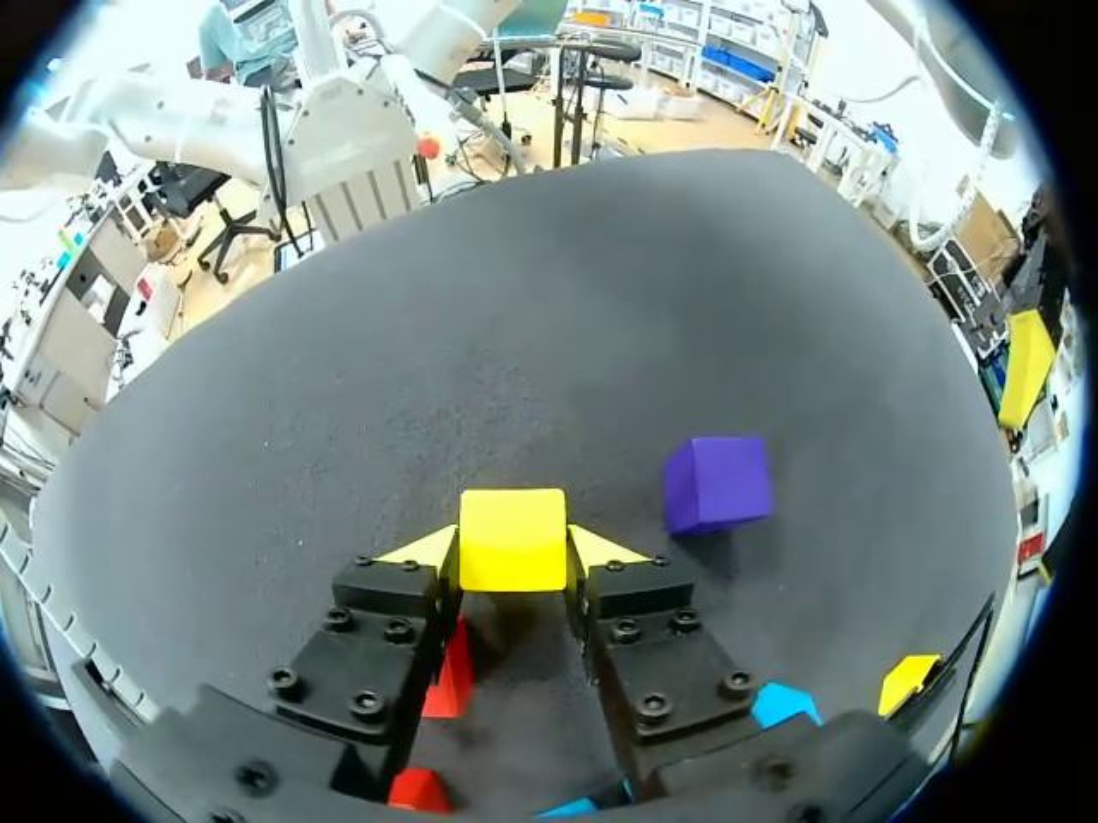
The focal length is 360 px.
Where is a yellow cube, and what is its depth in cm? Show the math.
Location: (512, 537)
Opposite edges: (458, 540), (567, 540)
Apparent size = 567 - 458 = 109 px
Real size ≈ 3.0 cm
Distance from the camera = focal length * real size / apparent size = 360 * 3.0 / 109 = 9.9 cm
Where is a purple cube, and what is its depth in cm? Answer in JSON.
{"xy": [716, 486], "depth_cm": 10.4}
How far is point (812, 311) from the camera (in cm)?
17.8
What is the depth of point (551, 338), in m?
0.164
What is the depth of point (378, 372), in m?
0.157
